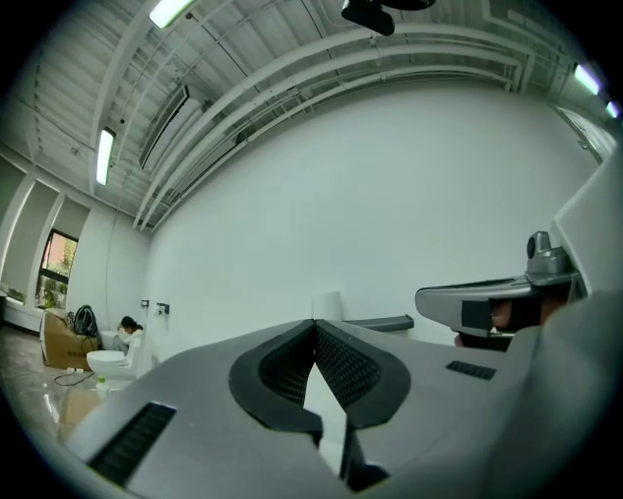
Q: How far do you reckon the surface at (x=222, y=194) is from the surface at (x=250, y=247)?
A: 77.7 centimetres.
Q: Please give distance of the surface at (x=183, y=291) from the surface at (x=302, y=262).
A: 121.3 centimetres.
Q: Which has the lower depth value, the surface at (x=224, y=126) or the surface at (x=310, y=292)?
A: The surface at (x=310, y=292).
